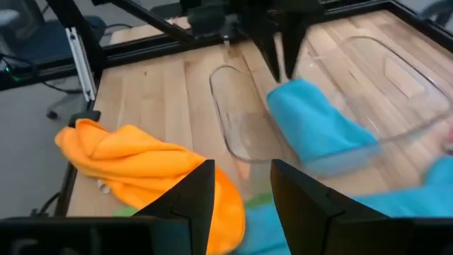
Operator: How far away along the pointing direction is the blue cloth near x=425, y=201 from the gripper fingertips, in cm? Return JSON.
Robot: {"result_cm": 12.5}
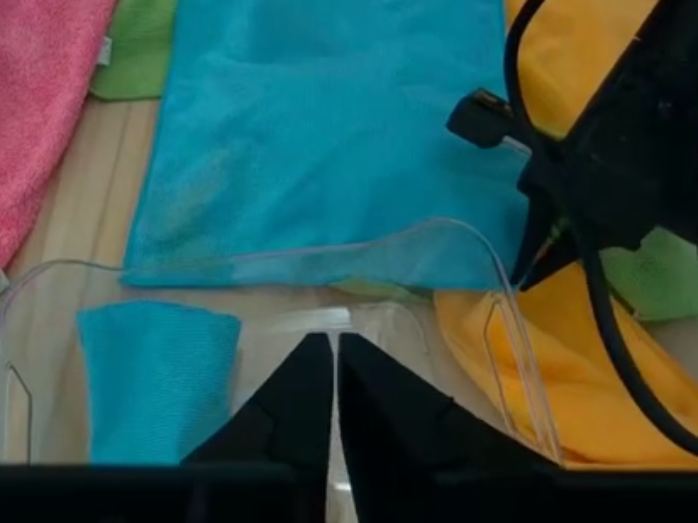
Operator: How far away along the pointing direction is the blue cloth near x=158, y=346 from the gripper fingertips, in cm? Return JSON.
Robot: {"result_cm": 17.4}
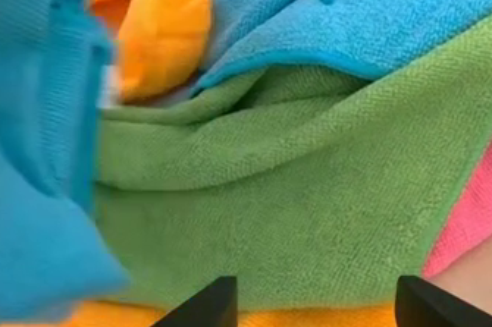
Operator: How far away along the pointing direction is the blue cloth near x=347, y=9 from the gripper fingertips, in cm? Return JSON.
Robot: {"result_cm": 12.6}
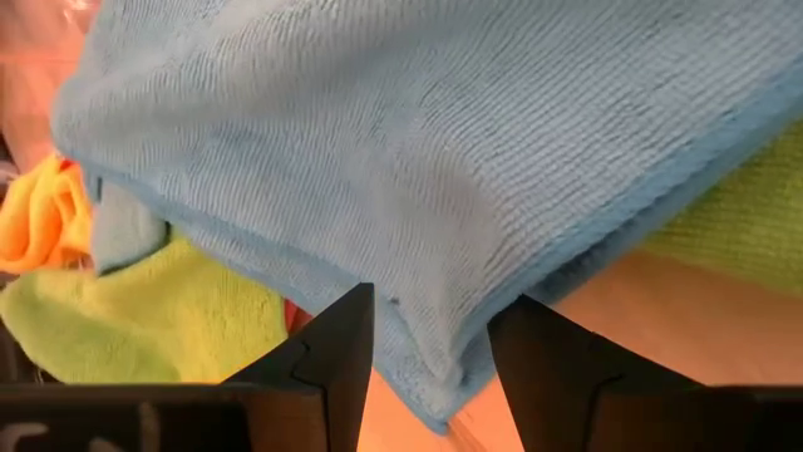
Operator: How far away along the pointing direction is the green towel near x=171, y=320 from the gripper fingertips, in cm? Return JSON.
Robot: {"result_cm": 9.9}
